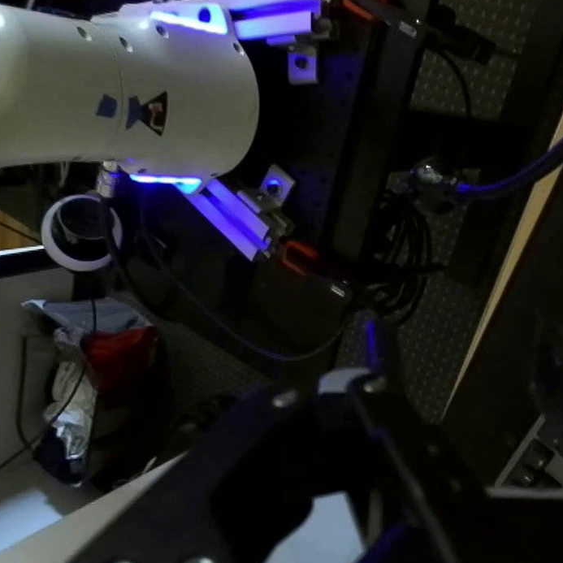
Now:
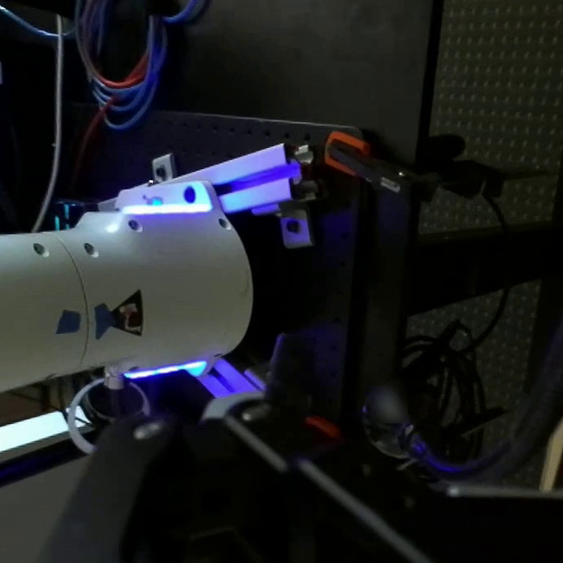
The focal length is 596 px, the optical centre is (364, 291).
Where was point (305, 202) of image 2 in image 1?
[318, 40]
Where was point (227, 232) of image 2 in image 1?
[241, 57]
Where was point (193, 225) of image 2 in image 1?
[211, 43]
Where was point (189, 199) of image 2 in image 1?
[204, 19]
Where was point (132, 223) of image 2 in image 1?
[159, 29]
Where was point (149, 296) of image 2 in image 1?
[173, 100]
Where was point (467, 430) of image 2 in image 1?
[420, 274]
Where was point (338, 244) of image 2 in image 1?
[341, 85]
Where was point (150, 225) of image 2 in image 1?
[175, 34]
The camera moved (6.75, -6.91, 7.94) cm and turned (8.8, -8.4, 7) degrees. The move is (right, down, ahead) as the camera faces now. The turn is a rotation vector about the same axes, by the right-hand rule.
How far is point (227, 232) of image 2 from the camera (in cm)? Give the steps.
Match in image 1: (241, 57)
Lens distortion: small
Without the rotation = (241, 57) rotated by (-8.8, 8.4, -7) degrees = (313, 171)
Disparity in x = 313 - 227 = 86 px
Pixels from centre = 313 - 364 = -51 px
Depth = (focal length * move right - pixels from centre * move ahead) / disparity = (596 * 6.75 - (-51) * 7.94) / 86 = (4023 - (-404.94)) / 86 = 4427.94 / 86 = 51.5 cm
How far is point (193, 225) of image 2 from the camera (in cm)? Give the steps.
Match in image 1: (211, 43)
Lens distortion: small
Without the rotation = (211, 43) rotated by (-8.8, 8.4, -7) degrees = (285, 163)
Disparity in x = 285 - 193 = 92 px
Pixels from centre = 285 - 364 = -79 px
Depth = (focal length * move right - pixels from centre * move ahead) / disparity = (596 * 6.75 - (-79) * 7.94) / 92 = (4023 - (-627.26)) / 92 = 4650.26 / 92 = 50.5 cm
